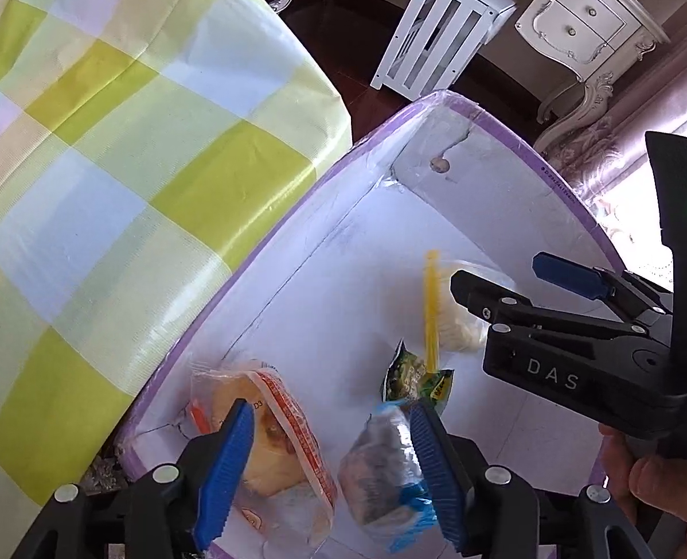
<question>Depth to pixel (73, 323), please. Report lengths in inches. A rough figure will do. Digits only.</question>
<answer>4</answer>
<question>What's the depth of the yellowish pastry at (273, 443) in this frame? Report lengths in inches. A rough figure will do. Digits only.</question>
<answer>7</answer>
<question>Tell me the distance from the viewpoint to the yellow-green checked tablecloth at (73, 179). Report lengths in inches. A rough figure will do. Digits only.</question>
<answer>4</answer>
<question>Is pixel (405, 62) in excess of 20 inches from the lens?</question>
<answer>Yep</answer>
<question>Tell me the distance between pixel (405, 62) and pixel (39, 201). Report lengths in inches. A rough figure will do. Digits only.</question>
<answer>43</answer>
